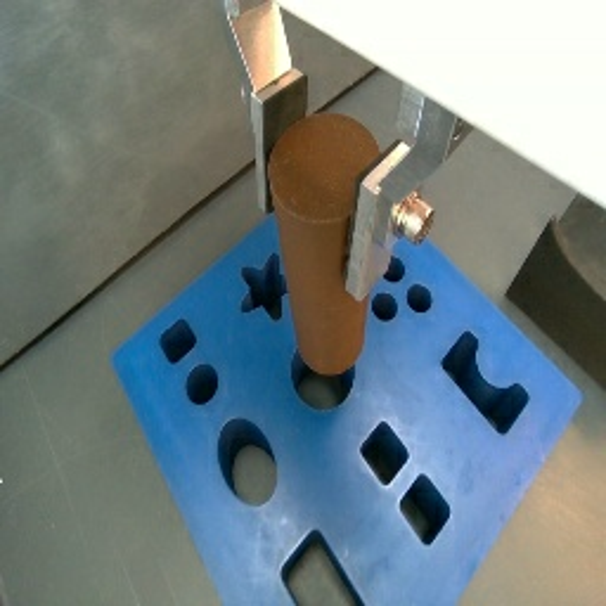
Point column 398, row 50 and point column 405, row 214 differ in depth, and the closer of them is point column 398, row 50.
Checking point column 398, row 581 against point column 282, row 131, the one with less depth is point column 282, row 131.
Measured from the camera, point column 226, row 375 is 256 mm away.
